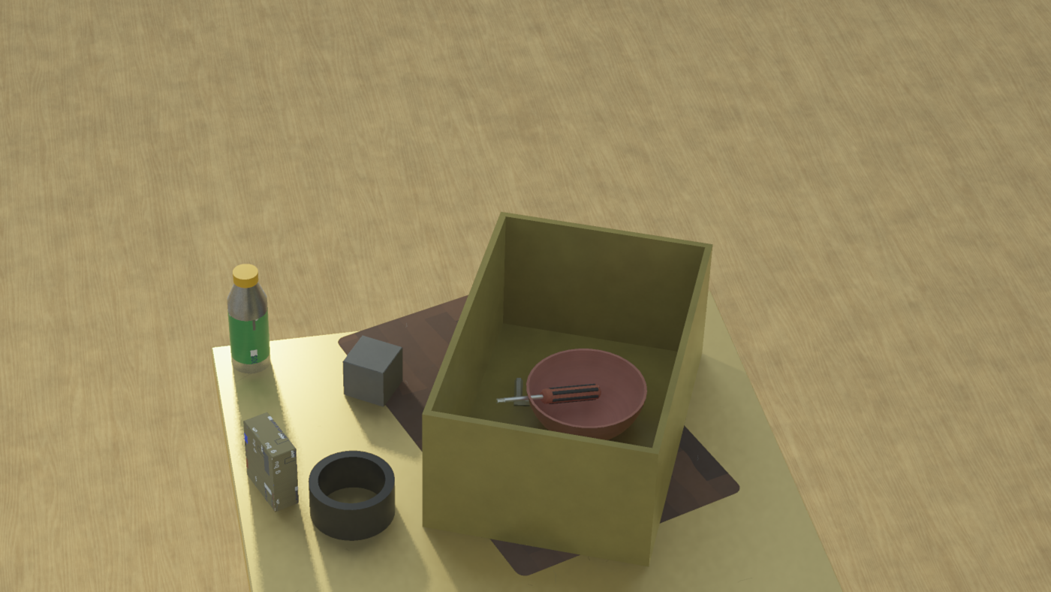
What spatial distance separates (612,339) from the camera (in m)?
2.817

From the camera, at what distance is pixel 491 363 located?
109.36 inches

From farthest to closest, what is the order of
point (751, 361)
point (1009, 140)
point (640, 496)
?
1. point (1009, 140)
2. point (751, 361)
3. point (640, 496)

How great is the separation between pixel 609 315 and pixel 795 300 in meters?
1.494

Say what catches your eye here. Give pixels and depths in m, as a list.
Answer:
- bowl [588,414]: 2.704 m

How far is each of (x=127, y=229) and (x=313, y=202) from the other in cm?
36.3

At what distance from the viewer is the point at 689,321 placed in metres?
2.589

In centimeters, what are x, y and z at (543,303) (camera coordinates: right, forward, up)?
(2.3, 280.6, -1.0)

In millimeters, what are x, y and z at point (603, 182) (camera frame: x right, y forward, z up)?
(155, 4509, 225)

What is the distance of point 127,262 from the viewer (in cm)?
426.8

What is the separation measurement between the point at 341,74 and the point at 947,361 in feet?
4.804

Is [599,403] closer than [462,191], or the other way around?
[599,403]

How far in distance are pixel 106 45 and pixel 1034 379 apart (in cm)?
209.1

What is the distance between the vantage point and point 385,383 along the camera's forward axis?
269.8 cm

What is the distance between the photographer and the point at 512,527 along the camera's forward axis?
2.527 meters

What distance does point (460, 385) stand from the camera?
2.611 m

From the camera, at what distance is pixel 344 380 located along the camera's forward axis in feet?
8.905

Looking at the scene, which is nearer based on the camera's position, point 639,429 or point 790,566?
point 790,566
